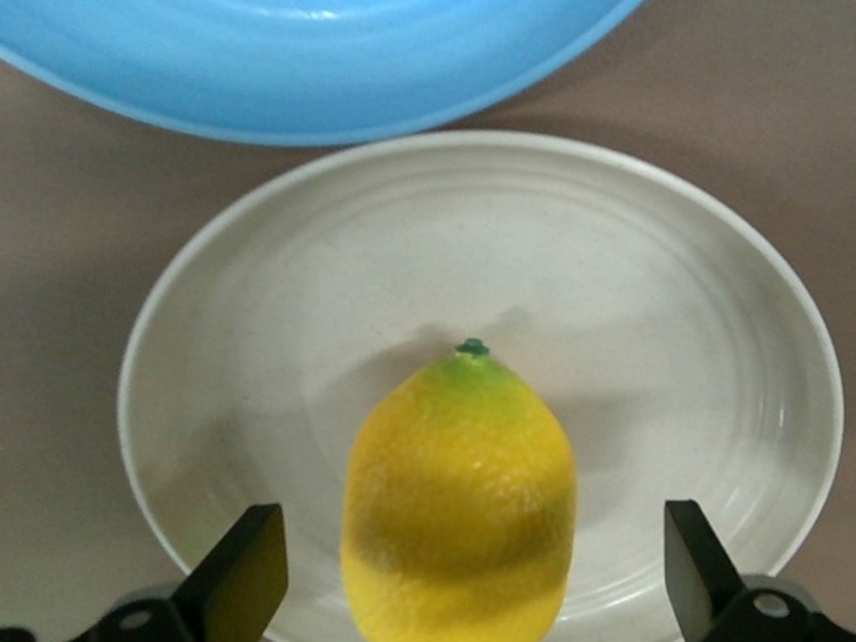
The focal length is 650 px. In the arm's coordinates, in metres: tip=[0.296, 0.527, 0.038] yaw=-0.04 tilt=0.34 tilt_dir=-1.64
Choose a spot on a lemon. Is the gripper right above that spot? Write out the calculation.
Lemon: pixel (462, 516)
Spot straight below the gripper: (477, 511)
Error right in the picture ≈ -0.002 m
Error up in the picture ≈ 0.014 m
Picture right, in the arm's axes = (cos(yaw), sin(yaw)) = (cos(-0.04), sin(-0.04)) = (0.999, -0.040)
Picture up, in the arm's axes = (-sin(yaw), cos(yaw)) = (0.040, 0.999)
Move = error right × picture right + error up × picture up = -0.002 × (0.999, -0.040) + 0.014 × (0.040, 0.999) = (-0.001, 0.014) m
New position = tip + move = (0.296, 0.527) + (-0.001, 0.014) = (0.295, 0.541) m
Distance to move = √((-0.001)² + 0.014²) = 0.014 m
Lined up (within 0.02 m)? 0.014 < 0.02, so yes
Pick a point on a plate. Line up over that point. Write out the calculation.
Plate: pixel (665, 291)
Spot straight below the gripper: (477, 511)
Error right in the picture ≈ 0.049 m
Error up in the picture ≈ 0.049 m
Picture right, in the arm's axes = (cos(yaw), sin(yaw)) = (cos(-0.04), sin(-0.04)) = (0.999, -0.040)
Picture up, in the arm's axes = (-sin(yaw), cos(yaw)) = (0.040, 0.999)
Move = error right × picture right + error up × picture up = 0.049 × (0.999, -0.040) + 0.049 × (0.040, 0.999) = (0.051, 0.047) m
New position = tip + move = (0.296, 0.527) + (0.051, 0.047) = (0.347, 0.574) m
Distance to move = √(0.051² + 0.047²) = 0.069 m
Lined up before the move (within 0.02 m)? 0.069 ≥ 0.02, so no
